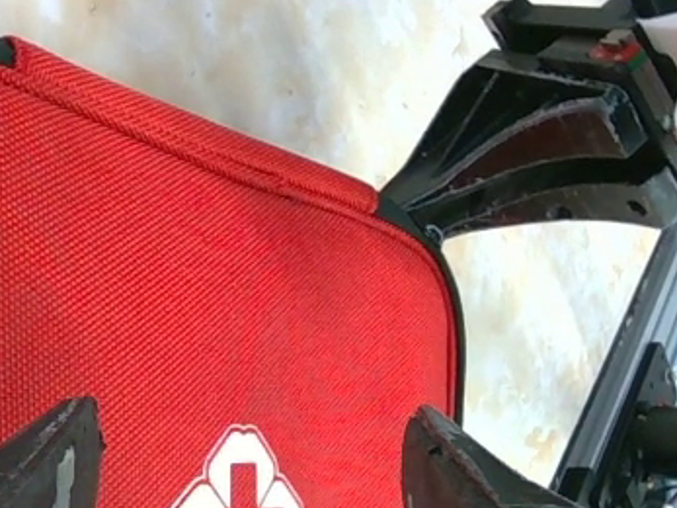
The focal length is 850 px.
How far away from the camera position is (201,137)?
0.248 meters

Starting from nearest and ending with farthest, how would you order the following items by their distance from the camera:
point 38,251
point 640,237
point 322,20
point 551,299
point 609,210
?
point 38,251 → point 609,210 → point 322,20 → point 551,299 → point 640,237

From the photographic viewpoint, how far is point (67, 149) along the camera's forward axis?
20.8 centimetres

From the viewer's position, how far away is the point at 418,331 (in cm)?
32.3

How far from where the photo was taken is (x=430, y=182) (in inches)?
13.71

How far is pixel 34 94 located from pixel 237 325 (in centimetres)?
8.6

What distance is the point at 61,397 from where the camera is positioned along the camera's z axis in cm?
19.6

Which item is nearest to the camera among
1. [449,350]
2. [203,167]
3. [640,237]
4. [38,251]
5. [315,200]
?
[38,251]

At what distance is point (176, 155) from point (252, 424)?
81 mm

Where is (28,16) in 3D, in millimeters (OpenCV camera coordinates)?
(-115, -88, 308)

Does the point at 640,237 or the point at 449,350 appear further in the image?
the point at 640,237

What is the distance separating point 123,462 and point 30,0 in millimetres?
190

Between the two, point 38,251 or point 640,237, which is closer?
point 38,251

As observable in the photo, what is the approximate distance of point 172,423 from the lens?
0.723 ft

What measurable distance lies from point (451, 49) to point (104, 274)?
0.394m

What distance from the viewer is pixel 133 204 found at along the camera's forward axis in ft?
0.730

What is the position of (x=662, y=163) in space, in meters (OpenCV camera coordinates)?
(0.106, -0.029, 0.295)

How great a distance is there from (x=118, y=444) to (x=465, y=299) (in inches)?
14.48

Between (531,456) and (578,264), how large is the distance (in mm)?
169

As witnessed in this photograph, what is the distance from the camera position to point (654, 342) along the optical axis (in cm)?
78.9

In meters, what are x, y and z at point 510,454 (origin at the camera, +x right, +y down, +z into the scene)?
(0.115, 0.137, 0.581)

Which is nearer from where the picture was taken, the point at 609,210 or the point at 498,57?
the point at 609,210

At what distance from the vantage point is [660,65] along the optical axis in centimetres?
28.2
